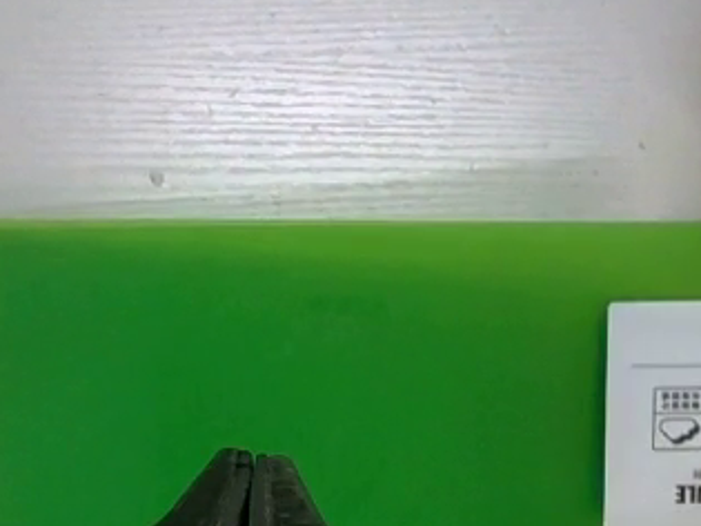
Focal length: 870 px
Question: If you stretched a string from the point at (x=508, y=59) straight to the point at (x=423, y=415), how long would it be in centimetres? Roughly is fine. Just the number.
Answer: 12

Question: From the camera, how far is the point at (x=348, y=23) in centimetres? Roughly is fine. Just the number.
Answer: 29

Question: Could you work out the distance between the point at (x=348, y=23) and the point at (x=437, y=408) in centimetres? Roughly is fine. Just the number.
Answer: 13

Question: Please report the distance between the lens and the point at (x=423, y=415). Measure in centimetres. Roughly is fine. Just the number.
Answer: 28

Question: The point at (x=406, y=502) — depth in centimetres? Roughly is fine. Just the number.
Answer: 27

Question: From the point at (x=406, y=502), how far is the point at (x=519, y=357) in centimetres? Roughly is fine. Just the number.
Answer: 6

